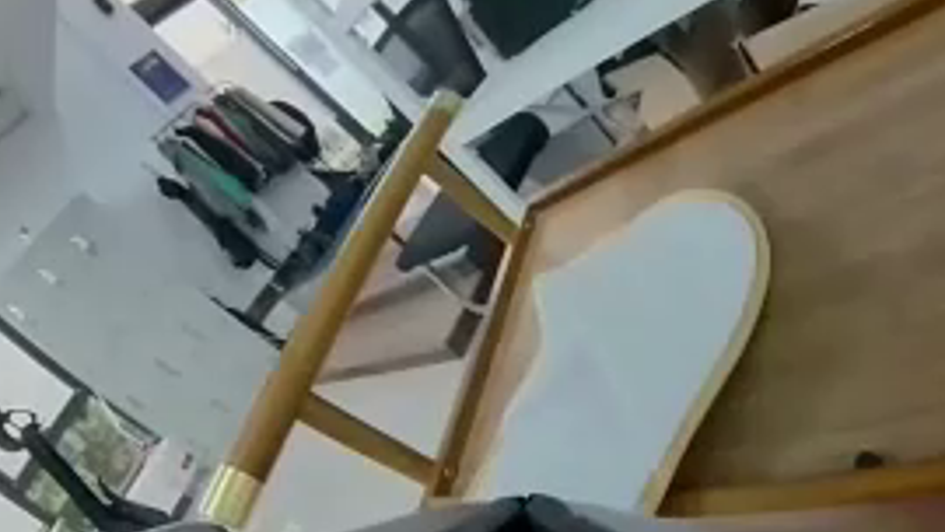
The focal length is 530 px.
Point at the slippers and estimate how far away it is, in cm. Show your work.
Pixel: (645, 313)
Edge pixels: (532, 323), (727, 379)
Span in the image = sqrt((727 - 532)^2 + (379 - 323)^2) = 203 px
Actual span: about 9.2 cm
Depth = focal length * actual span / span in the image = 530 * 9.2 / 203 = 24.0 cm
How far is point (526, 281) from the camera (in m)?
0.433
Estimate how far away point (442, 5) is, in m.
1.465
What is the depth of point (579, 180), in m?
0.456
